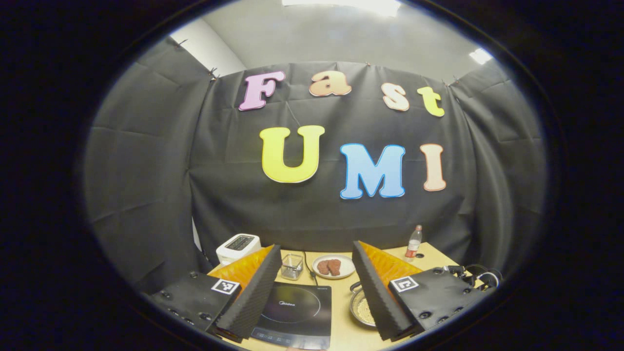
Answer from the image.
* **distance between the white toaster seen at <238, 245> and the bottle seen at <413, 241>:** 82.0 centimetres
* **lens-to-white toaster seen at <238, 245> distance:** 56.9 centimetres
* **distance the surface at <266, 238> to the surface at <287, 115>:** 82.2 centimetres
* **closer: the bottle seen at <413, 241> or the surface at <234, 108>:** the bottle seen at <413, 241>
* **the surface at <227, 140> camera range:** 82.6 centimetres
* **the surface at <266, 238> distance from lens:** 84.7 centimetres
* **the surface at <404, 142> camera distance:** 75.2 centimetres
